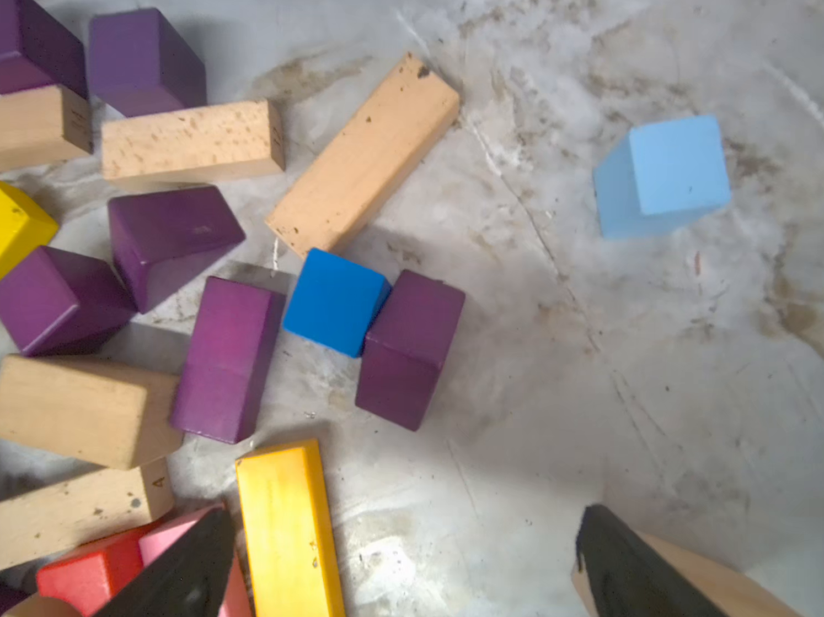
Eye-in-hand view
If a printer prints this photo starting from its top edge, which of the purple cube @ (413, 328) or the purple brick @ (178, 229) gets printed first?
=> The purple brick
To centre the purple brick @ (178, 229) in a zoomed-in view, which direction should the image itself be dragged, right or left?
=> Right
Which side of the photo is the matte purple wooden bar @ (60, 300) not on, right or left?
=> Right
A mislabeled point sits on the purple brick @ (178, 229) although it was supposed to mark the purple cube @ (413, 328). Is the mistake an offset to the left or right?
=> Left
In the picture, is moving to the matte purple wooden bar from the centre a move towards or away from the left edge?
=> Towards
